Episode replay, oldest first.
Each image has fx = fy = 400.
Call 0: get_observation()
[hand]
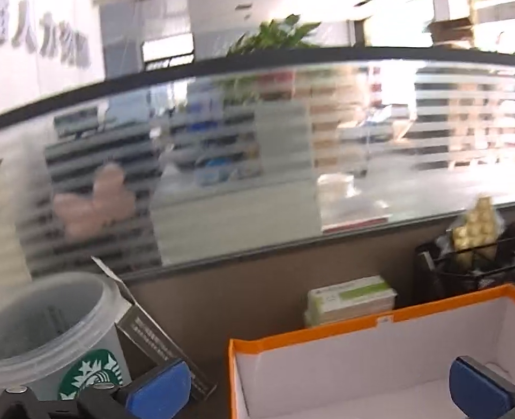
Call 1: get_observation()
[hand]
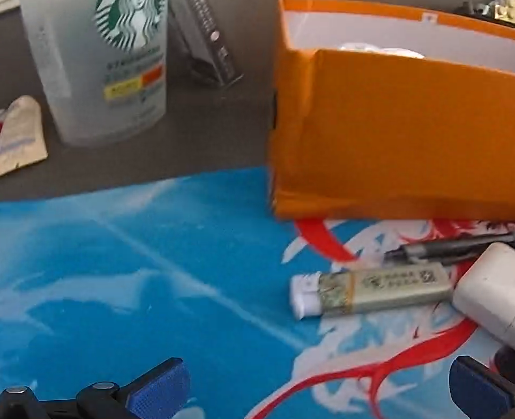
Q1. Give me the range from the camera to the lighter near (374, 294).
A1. 0.180 meters

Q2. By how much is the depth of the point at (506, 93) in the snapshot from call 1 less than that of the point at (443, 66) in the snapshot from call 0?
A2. 0.258 meters

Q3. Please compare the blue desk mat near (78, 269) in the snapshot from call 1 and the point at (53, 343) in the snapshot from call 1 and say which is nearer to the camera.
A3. The point at (53, 343) in the snapshot from call 1

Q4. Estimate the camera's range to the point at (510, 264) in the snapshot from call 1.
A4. 0.179 meters

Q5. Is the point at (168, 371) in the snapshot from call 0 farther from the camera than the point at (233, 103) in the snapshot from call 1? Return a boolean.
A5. False

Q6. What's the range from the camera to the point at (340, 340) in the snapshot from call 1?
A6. 0.172 meters

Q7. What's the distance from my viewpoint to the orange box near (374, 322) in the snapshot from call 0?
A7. 0.342 meters

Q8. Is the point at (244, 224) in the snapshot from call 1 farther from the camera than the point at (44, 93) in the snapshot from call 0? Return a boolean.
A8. False

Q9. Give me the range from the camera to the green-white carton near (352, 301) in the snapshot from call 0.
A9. 0.439 meters

